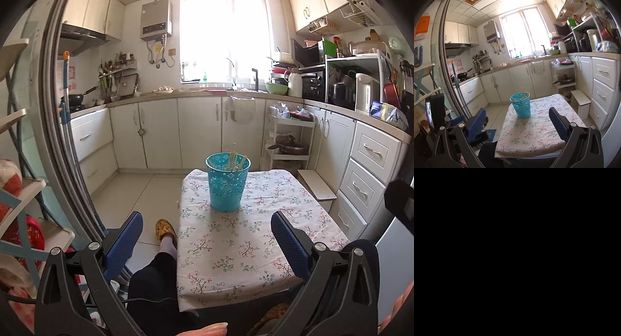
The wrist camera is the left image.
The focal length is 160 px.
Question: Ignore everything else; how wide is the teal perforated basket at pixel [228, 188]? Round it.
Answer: 0.11 m

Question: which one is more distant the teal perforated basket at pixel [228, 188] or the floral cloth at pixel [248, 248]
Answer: The teal perforated basket

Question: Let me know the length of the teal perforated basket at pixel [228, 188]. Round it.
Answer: 0.19 m

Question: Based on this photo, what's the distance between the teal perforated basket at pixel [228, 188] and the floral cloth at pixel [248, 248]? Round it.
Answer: 0.18 m

